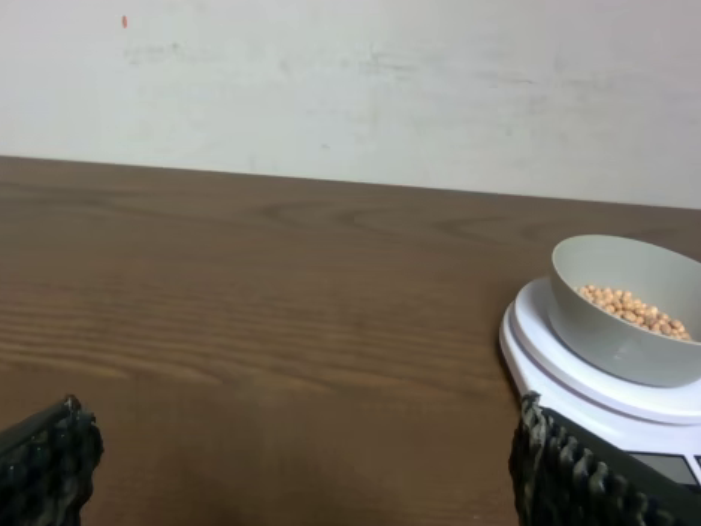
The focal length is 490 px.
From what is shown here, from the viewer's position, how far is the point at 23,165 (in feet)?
1.814

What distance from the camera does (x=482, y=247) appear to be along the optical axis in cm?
50.7

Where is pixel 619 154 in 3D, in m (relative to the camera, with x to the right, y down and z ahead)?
(0.329, -0.133, 0.621)

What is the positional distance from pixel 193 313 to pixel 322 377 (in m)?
0.115

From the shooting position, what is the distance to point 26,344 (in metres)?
0.315

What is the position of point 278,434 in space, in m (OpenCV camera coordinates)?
(-0.043, 0.101, 0.284)

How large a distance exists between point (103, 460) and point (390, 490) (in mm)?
157

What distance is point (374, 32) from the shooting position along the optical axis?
0.520 meters

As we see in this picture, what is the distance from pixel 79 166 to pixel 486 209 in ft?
1.620

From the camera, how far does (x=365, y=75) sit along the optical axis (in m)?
0.545

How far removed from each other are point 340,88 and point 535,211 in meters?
0.273

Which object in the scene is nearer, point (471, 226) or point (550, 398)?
point (550, 398)

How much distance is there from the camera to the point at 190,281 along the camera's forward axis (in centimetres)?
39.8

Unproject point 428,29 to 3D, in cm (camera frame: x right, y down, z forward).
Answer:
(8.2, -24.9, 52.2)

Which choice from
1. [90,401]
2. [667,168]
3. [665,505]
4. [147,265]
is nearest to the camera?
[665,505]

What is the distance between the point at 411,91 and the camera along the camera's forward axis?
1.836ft

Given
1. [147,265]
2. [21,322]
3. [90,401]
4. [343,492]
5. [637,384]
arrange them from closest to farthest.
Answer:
[343,492] < [90,401] < [637,384] < [21,322] < [147,265]

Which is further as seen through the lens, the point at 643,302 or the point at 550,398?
the point at 643,302

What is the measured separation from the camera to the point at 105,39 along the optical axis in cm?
50.8

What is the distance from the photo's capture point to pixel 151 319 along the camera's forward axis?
0.354m

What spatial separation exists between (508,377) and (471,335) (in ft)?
0.148

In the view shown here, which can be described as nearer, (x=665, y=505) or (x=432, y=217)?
(x=665, y=505)

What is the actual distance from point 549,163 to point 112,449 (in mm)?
570
